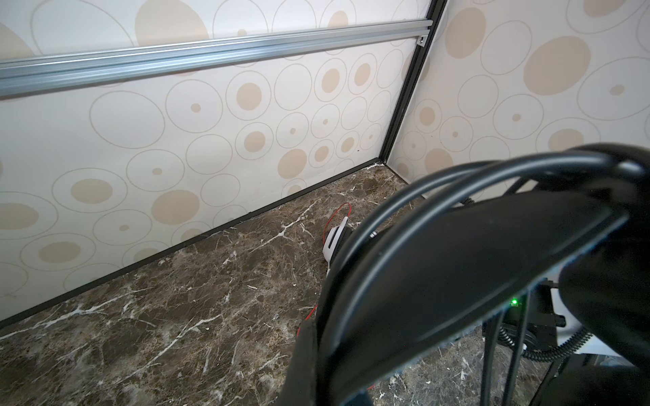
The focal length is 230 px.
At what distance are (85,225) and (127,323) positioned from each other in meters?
0.212

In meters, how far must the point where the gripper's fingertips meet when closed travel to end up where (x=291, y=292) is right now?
0.500

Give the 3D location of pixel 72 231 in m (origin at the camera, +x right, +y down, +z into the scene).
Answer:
(-0.511, 0.056, 0.464)

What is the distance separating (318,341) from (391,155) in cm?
95.9

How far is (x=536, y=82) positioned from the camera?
0.525 meters

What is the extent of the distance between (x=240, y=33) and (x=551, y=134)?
71.3 cm

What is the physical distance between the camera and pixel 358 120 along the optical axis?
2.502ft

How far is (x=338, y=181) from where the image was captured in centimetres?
82.7

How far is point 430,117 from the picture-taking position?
760 mm

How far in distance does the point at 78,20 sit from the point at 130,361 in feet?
1.787

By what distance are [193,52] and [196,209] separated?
366 millimetres

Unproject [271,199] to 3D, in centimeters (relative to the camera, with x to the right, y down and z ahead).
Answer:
(-16.8, -1.1, 75.6)

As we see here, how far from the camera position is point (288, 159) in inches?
27.36

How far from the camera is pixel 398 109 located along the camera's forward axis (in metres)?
0.824

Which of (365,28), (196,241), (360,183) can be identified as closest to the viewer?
(365,28)

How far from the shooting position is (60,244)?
1.524 ft

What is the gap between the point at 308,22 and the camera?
1.551 feet

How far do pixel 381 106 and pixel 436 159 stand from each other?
0.855ft

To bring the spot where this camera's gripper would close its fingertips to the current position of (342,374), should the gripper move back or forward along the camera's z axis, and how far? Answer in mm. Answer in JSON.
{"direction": "back", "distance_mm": 32}

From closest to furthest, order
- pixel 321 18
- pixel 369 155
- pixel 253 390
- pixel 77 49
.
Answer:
pixel 77 49 < pixel 253 390 < pixel 321 18 < pixel 369 155

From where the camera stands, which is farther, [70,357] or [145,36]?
[70,357]

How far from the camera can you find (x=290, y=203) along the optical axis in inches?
29.17

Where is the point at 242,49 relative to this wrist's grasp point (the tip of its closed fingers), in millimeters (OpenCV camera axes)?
(-143, -311, 318)

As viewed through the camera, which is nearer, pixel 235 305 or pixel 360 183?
pixel 235 305

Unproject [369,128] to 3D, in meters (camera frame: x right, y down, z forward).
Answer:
(0.170, -0.251, 0.822)

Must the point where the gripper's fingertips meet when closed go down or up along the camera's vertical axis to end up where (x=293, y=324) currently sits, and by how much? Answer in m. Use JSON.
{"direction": "down", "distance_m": 0.208}
